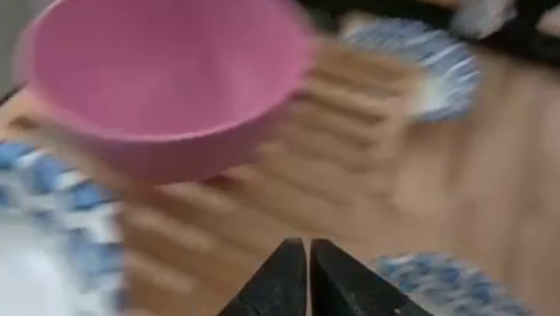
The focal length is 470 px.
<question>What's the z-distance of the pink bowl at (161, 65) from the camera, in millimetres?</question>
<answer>Roughly 312 millimetres from the viewpoint.</answer>
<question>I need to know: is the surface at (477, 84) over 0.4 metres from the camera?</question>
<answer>Yep.</answer>
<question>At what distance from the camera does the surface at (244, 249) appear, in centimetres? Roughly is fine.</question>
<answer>Maybe 25 centimetres.</answer>
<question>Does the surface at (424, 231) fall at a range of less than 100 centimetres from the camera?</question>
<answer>Yep.</answer>
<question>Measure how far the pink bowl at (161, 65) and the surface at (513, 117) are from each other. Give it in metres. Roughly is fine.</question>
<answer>That's roughly 0.47 metres.</answer>
